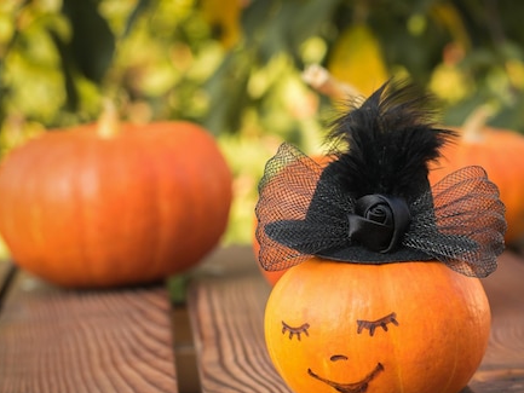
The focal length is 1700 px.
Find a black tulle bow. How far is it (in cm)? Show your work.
Position in the image: (376, 219)
Opposite edges: (255, 212), (505, 229)
Span in the image = √((505 - 255)² + (229 - 212)²) = 251 px
True span ≈ 11.2 cm
Distance = focal length × true span / span in the image = 1700 × 11.2 / 251 = 75.9 cm
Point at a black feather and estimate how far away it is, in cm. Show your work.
Position in the image: (386, 144)
Opposite edges: (340, 188), (432, 99)
Span in the image = √((432 - 340)² + (188 - 99)²) = 128 px
True span ≈ 5.8 cm
Distance = focal length × true span / span in the image = 1700 × 5.8 / 128 = 77.0 cm
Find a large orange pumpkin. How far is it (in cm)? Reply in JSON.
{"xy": [111, 202], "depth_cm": 110.5}
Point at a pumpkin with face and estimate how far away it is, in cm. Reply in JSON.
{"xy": [376, 263], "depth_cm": 75.2}
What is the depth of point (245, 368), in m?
0.87
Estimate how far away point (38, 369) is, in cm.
89.1
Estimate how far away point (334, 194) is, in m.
0.77
